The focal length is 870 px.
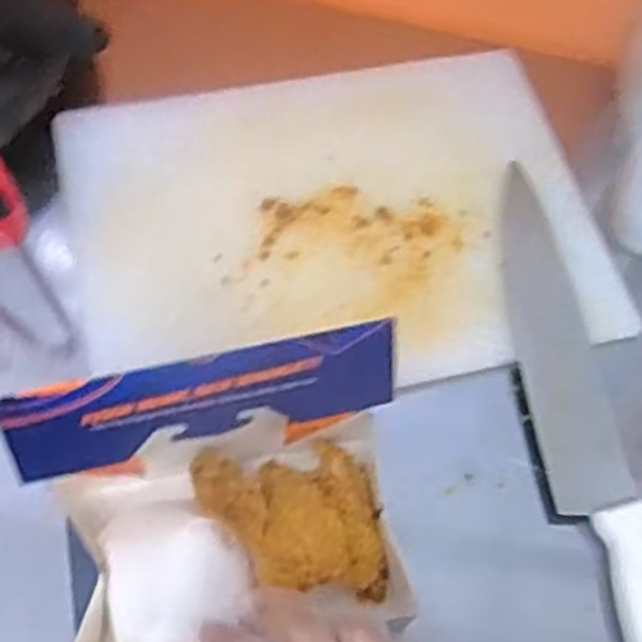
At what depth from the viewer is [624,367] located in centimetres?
56.6

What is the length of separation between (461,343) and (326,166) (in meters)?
0.16

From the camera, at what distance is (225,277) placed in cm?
56.2

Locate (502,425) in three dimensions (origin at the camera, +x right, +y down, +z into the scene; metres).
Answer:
(0.111, 0.063, 0.533)

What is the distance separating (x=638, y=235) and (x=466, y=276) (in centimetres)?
13.3

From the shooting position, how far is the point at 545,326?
1.851 feet

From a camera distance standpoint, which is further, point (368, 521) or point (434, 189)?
point (434, 189)

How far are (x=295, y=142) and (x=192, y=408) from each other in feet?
0.95

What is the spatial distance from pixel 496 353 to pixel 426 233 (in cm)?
9.7

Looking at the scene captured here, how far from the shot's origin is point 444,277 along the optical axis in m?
0.57

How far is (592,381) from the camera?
55.7 centimetres

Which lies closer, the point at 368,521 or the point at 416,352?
the point at 368,521

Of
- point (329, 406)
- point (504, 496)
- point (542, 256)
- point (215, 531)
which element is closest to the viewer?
point (329, 406)

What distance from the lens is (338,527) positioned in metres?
0.46

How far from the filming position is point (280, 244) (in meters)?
0.58

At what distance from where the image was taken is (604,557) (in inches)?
19.83

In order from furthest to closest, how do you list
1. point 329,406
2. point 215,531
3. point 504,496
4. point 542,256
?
point 542,256
point 504,496
point 215,531
point 329,406

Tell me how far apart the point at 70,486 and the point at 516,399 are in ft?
0.89

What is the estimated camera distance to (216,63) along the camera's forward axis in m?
0.75

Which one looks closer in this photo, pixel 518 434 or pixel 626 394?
pixel 518 434

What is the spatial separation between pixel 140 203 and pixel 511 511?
31.0cm

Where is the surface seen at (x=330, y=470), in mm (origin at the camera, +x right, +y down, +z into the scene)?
(6, 84, 492)

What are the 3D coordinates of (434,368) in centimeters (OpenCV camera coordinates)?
(7.1, 3.0, 54.5)
